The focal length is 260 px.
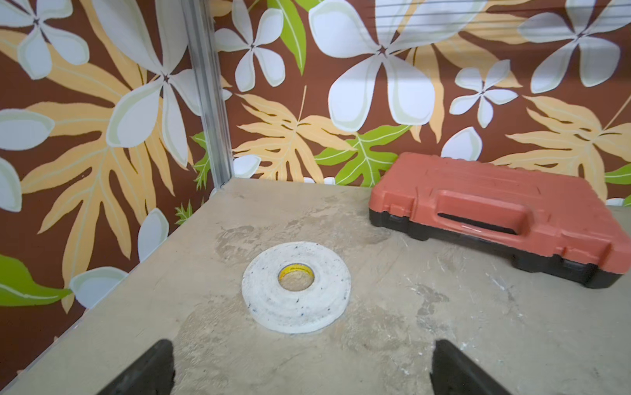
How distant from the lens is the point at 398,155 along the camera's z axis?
518 millimetres

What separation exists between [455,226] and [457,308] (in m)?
0.10

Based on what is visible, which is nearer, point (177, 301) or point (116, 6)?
point (177, 301)

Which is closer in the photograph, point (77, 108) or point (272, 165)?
point (77, 108)

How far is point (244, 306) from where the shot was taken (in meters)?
0.27

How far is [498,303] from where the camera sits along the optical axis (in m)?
0.28

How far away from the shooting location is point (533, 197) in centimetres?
34.7

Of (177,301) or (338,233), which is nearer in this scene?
(177,301)

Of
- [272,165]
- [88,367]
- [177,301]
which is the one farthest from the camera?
[272,165]

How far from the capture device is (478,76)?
0.44 meters

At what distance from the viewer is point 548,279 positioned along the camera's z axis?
0.996ft

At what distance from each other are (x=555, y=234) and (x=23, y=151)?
0.54 metres

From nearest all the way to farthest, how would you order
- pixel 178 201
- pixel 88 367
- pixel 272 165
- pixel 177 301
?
1. pixel 88 367
2. pixel 177 301
3. pixel 178 201
4. pixel 272 165

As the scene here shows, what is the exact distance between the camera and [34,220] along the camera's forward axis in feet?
0.81

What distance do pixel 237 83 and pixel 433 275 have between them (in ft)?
1.52

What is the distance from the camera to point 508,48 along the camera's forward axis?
42.1 cm

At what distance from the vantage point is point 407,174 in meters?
0.41

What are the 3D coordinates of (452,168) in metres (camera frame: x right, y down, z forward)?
(0.216, -0.042, 0.428)

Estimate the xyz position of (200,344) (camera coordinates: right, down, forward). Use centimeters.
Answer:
(-10.6, 12.7, 23.0)

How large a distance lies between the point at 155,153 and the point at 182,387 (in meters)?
0.32

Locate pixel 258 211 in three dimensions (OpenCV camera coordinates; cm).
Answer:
(-9.5, 2.3, 43.1)

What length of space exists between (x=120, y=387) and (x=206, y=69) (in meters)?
0.52

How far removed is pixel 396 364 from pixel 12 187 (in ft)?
1.24
